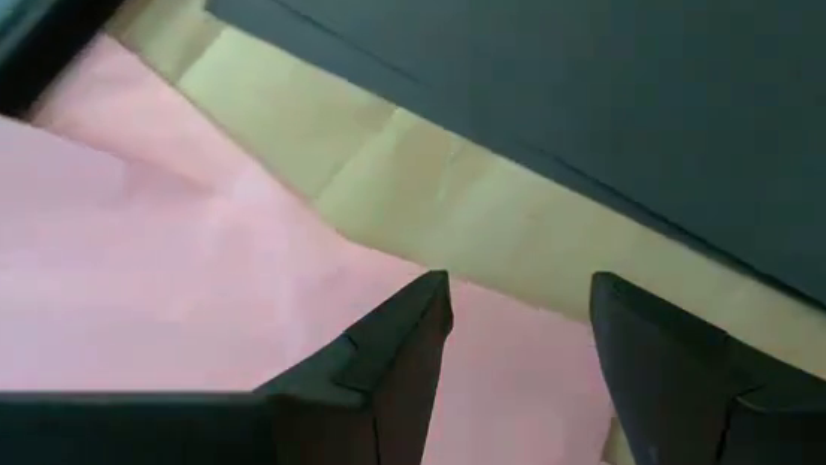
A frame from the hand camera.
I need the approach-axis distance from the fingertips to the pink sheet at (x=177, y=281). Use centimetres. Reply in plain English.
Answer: Only counting the approach direction, the pink sheet at (x=177, y=281) is forward of the fingertip plane by 6.4 centimeters.
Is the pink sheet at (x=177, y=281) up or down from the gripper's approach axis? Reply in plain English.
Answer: For pointing at the pink sheet at (x=177, y=281), the required vertical shift in the gripper frame is down.
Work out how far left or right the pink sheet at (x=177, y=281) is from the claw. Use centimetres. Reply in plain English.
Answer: The side offset from the fingertips to the pink sheet at (x=177, y=281) works out to 12.1 centimeters to the left.
